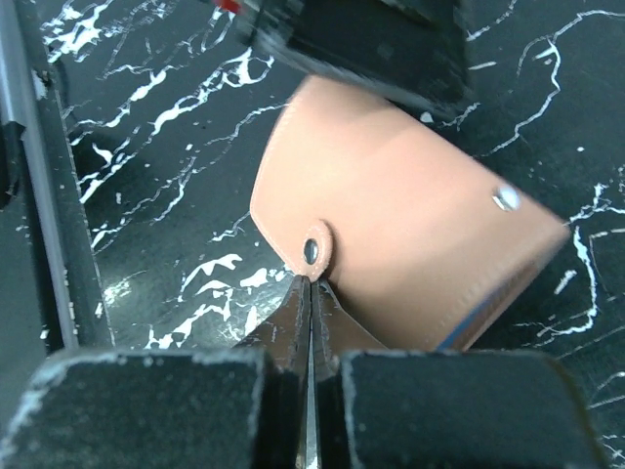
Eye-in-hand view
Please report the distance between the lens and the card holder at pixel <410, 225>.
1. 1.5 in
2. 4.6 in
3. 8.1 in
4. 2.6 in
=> 2
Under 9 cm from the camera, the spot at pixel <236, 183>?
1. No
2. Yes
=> 1
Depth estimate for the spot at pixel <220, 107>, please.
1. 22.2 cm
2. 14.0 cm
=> 1
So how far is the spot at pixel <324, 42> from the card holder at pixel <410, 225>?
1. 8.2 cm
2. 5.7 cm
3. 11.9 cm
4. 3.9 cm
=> 2
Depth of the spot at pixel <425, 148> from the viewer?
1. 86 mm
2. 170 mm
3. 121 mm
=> 3
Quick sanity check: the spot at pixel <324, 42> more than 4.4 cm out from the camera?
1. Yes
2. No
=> 1
